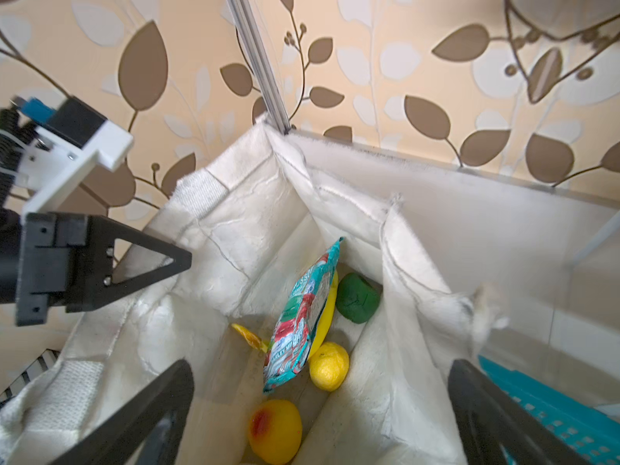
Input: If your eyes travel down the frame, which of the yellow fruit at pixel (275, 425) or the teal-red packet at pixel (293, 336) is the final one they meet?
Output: the yellow fruit
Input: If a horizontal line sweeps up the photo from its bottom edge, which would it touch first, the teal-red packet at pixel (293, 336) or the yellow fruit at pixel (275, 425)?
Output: the yellow fruit
